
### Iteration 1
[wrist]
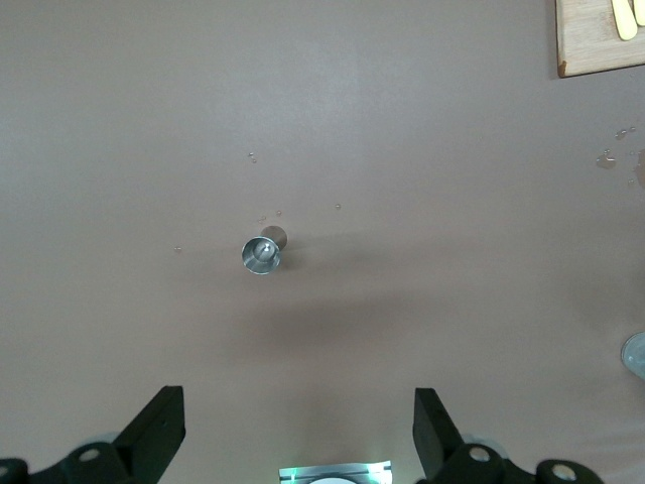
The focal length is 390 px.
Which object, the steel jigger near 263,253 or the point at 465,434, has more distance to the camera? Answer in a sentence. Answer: That would be the point at 465,434.

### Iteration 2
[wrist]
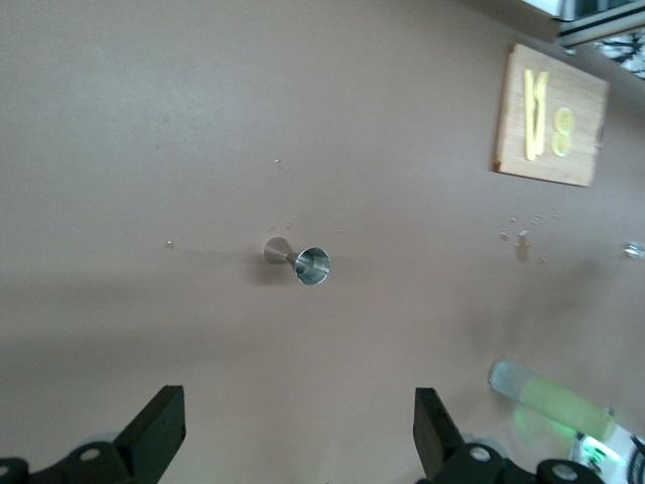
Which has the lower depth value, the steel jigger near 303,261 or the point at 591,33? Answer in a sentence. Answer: It looks like the steel jigger near 303,261 is nearer.
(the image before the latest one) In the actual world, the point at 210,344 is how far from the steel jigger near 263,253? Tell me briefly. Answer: approx 230 mm
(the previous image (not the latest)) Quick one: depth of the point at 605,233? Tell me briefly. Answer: Close to 593 mm.
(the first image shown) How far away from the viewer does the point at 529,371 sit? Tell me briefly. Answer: Depth: 640 mm.
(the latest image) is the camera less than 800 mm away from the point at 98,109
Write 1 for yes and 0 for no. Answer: 1
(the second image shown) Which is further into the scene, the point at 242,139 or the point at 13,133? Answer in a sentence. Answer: The point at 242,139 is the more distant one.
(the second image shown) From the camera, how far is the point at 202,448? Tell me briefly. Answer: About 565 mm from the camera.
